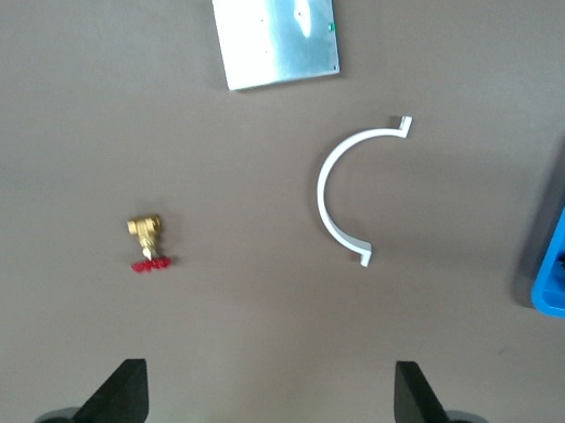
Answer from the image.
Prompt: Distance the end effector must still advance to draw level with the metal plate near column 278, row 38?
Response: The along-axis distance from the fingertips to the metal plate near column 278, row 38 works out to 32.9 centimeters.

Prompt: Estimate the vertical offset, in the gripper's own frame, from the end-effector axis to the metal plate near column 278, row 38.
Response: The up/down move of the end effector in its own frame that lines it up with the metal plate near column 278, row 38 is 24.4 centimeters up.

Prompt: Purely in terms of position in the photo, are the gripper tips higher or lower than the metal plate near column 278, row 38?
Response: The gripper tips are lower in the photo.

